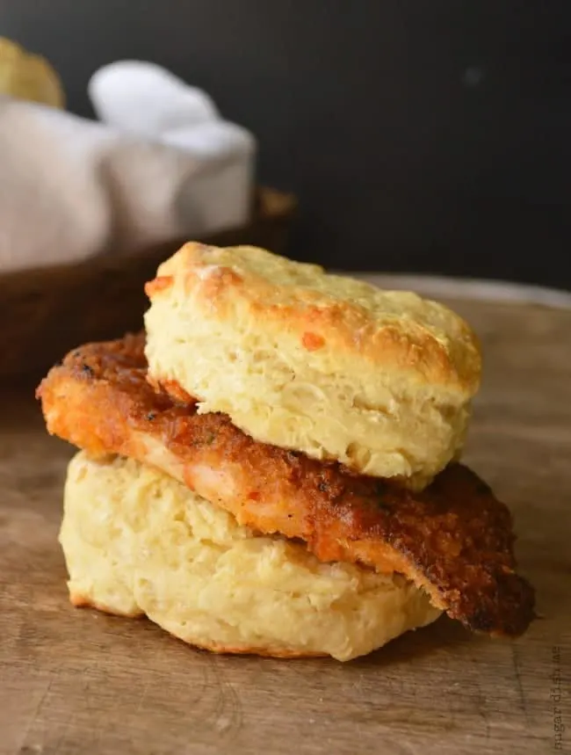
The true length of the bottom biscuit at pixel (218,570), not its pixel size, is 8 centimeters.
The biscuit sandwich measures 10 centimeters across.
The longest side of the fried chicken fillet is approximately 11 centimeters.
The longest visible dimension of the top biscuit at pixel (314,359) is 7 centimeters.
